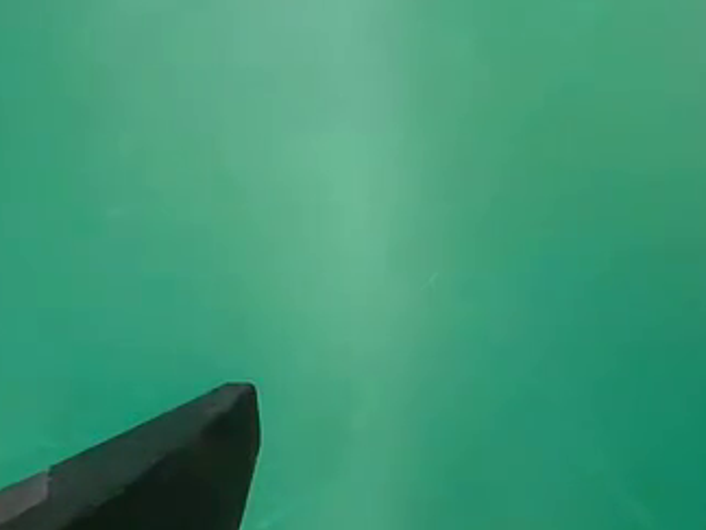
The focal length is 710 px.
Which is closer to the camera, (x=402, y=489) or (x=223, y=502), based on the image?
(x=223, y=502)

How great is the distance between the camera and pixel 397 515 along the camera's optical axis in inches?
7.59

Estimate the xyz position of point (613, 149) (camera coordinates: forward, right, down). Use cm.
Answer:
(21.7, 8.3, -3.7)

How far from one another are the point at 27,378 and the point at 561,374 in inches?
5.61

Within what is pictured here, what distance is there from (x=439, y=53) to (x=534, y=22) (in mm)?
34

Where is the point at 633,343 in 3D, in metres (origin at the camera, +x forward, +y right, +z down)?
(0.209, 0.087, 0.024)

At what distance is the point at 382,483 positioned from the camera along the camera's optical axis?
19.3 centimetres

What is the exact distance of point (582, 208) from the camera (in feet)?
0.697

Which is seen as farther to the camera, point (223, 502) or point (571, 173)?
point (571, 173)

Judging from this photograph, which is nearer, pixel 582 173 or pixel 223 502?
pixel 223 502

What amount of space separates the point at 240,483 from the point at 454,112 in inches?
5.52

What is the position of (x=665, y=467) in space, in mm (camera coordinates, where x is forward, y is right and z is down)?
(206, 97, 63)

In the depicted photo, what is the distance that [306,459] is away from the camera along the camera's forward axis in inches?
7.52

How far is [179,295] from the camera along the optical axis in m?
0.192

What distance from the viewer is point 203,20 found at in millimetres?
202

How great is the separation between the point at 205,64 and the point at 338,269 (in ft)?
0.216

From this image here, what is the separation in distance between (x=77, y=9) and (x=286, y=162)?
6.5 cm

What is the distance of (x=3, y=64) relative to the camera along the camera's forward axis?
193mm

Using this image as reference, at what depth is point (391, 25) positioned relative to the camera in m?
0.211

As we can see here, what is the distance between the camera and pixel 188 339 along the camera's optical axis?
191 mm

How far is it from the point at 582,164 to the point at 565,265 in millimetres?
33
